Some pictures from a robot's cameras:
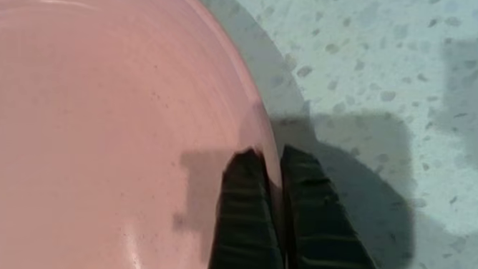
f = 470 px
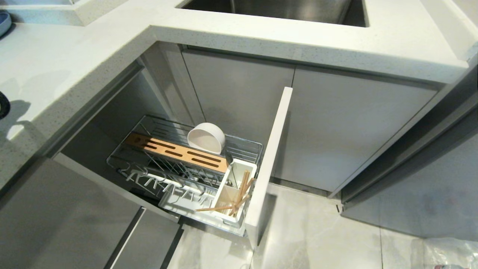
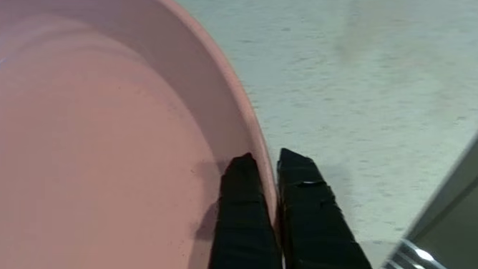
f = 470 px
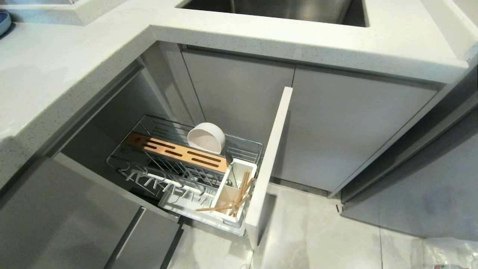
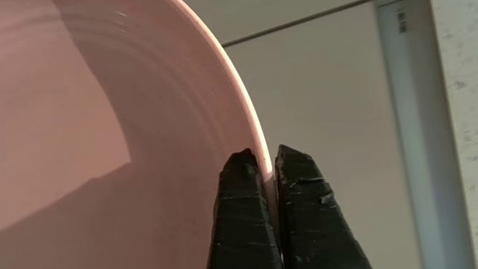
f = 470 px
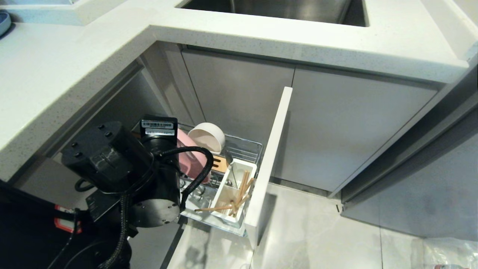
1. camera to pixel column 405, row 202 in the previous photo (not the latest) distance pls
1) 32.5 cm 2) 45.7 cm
1
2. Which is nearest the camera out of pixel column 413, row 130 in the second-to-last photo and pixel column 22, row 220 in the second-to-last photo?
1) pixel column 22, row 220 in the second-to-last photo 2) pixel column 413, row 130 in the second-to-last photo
1
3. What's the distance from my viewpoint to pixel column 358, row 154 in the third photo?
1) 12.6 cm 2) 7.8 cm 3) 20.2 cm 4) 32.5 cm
4
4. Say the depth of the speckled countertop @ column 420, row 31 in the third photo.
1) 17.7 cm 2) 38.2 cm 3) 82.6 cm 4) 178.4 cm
2
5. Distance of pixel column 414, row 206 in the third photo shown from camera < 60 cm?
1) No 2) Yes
2
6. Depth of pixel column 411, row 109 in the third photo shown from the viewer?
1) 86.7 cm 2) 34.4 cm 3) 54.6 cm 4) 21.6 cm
2
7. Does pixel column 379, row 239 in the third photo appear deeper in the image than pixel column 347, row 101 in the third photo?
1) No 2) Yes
1
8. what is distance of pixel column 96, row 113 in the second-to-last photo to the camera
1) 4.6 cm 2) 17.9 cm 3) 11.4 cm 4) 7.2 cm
2
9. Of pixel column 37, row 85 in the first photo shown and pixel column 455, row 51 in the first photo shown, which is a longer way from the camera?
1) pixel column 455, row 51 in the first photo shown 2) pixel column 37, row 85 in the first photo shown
2
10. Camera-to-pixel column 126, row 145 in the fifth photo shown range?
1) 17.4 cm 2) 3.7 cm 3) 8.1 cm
1
